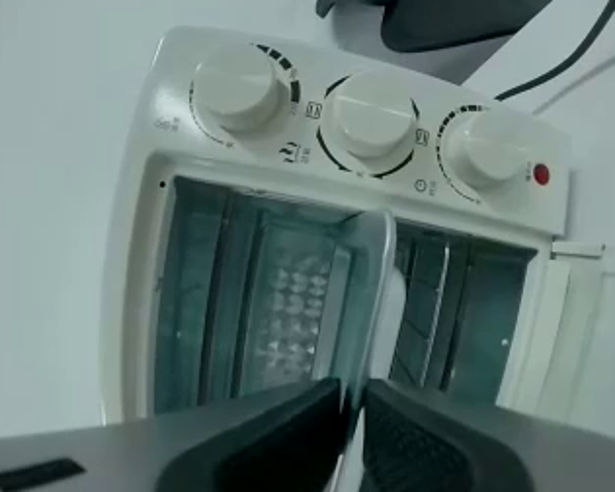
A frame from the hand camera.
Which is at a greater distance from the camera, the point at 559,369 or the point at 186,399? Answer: the point at 186,399
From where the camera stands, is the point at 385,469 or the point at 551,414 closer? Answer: the point at 385,469
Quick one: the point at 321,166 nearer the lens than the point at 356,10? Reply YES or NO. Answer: YES
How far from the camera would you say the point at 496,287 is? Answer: 18.9 cm
